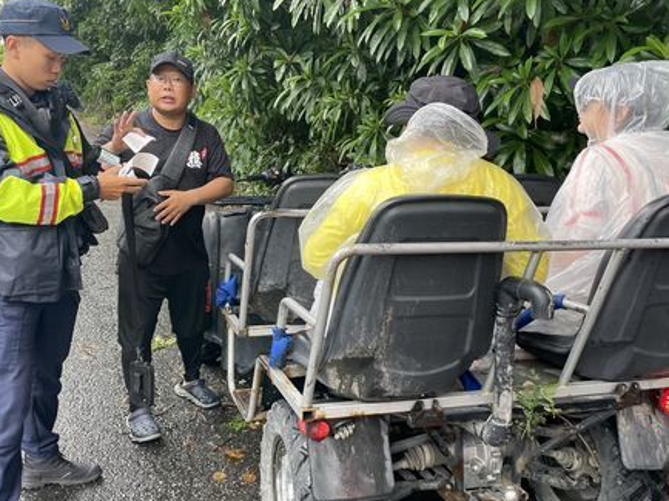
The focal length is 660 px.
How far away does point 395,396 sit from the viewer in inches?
82.2

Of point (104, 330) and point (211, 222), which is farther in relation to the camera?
point (104, 330)

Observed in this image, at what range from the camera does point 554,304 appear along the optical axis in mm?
2114

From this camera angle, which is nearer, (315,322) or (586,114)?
(315,322)

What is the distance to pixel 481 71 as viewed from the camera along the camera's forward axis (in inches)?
144

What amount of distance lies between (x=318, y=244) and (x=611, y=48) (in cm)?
201

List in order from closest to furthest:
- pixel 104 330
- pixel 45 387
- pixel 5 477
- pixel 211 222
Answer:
pixel 5 477 → pixel 45 387 → pixel 211 222 → pixel 104 330

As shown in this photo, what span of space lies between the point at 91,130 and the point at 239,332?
1498 cm

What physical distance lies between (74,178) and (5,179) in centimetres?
47

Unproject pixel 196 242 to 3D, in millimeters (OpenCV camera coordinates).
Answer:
(-714, -39, 3422)

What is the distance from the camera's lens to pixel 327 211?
2.18m

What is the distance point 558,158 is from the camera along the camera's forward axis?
12.5 ft

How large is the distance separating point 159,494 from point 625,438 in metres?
1.94

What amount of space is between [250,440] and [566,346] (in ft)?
5.83

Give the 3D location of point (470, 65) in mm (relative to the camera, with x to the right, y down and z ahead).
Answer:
(722, -979, 3549)

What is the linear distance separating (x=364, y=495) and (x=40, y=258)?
1.40m

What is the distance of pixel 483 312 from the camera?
2.07m

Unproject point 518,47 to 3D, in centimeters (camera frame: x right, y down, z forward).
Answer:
(102, -112, 371)

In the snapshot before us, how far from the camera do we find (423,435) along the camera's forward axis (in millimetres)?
2362

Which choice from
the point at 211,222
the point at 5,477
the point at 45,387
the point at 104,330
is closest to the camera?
the point at 5,477

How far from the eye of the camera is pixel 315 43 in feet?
18.5

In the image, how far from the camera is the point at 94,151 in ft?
9.81

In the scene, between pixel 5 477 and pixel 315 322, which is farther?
pixel 5 477
